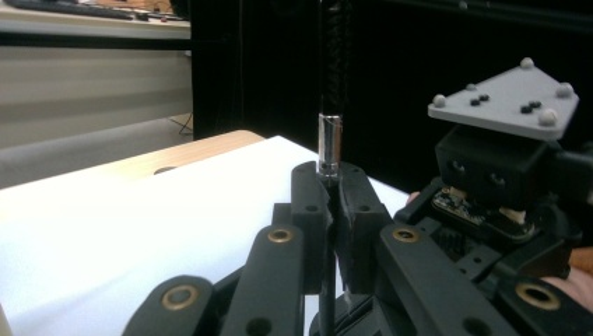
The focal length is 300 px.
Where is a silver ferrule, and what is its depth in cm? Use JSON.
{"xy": [330, 122], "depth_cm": 8.6}
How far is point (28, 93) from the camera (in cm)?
115.1
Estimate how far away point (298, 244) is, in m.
0.07
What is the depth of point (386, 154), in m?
1.17
